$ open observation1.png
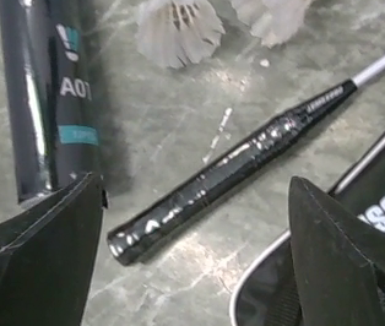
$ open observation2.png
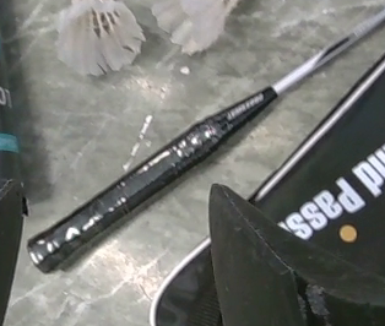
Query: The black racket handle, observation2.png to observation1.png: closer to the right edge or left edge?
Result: right edge
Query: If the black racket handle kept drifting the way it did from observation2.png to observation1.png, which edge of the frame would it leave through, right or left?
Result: right
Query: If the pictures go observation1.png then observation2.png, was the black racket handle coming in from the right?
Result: yes
